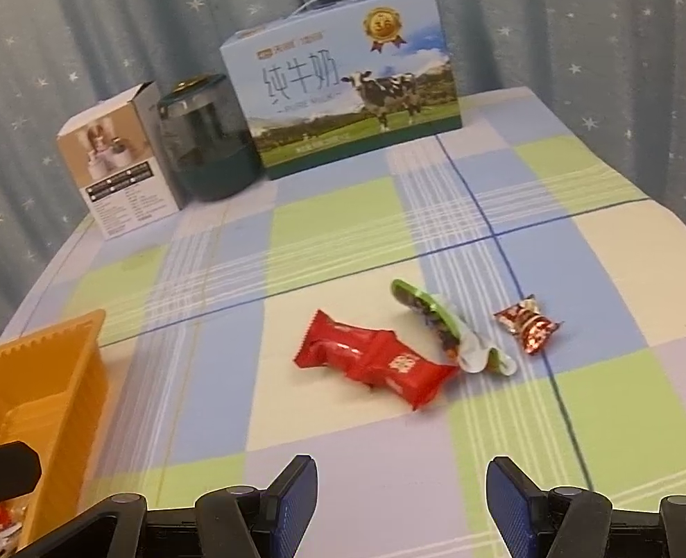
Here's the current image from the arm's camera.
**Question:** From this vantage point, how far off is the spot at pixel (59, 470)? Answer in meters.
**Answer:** 0.335m

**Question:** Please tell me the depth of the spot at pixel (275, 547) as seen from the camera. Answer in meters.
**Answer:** 0.090m

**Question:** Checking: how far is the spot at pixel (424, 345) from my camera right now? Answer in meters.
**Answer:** 0.385m

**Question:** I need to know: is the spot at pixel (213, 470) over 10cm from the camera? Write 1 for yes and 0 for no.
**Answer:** 1

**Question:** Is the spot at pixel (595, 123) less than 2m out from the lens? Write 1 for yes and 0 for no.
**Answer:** 1

